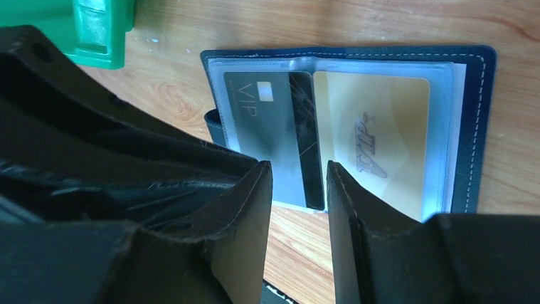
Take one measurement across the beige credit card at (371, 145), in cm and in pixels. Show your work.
Actual span ≈ 5.3 cm
Edges: (319, 142), (425, 149)
Span in pixels = √((425 - 319)² + (149 - 142)²) = 106 px
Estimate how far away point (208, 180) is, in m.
0.146
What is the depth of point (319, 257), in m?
0.224
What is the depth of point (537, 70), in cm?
10.4
